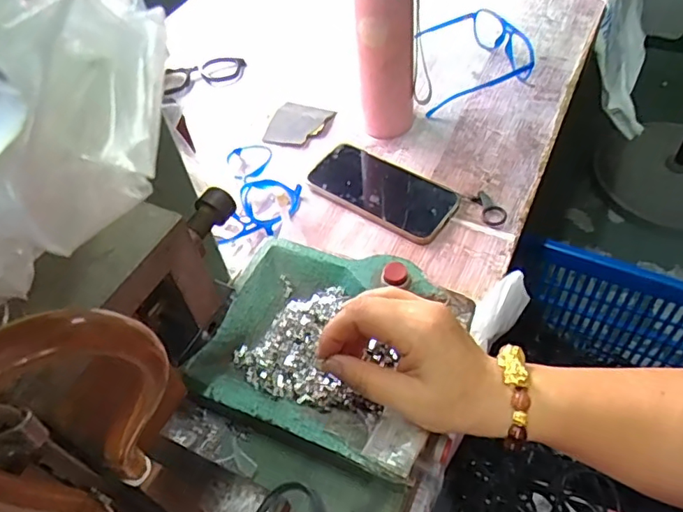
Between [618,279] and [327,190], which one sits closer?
[327,190]

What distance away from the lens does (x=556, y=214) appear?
1.54 m

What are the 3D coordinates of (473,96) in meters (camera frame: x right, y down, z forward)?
(0.165, -0.201, 0.679)

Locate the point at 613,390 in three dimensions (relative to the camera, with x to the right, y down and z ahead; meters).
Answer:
(0.175, 0.087, 0.348)

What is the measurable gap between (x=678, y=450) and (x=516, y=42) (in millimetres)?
566

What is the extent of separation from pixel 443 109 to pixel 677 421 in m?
0.45

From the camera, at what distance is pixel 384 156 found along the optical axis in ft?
2.07

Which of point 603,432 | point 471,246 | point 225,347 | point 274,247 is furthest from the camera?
point 471,246

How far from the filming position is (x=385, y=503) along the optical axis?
1.190 ft

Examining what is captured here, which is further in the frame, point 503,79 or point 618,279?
point 618,279

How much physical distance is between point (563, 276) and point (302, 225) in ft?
2.05

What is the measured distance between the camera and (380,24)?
55.2cm

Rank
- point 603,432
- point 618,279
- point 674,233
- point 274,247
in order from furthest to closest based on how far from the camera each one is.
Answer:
point 674,233 → point 618,279 → point 274,247 → point 603,432

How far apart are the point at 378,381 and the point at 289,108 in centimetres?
44.3

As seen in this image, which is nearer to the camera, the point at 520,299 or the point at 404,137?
the point at 520,299

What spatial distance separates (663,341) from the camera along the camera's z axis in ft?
3.24

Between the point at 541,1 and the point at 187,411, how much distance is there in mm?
791

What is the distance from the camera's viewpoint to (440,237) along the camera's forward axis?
554mm

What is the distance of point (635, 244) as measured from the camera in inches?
57.07

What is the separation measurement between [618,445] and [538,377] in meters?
0.06

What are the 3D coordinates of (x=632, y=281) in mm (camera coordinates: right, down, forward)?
(494, 44, 916)

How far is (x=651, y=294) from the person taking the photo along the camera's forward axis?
0.92m

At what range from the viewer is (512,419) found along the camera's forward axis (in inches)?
13.44
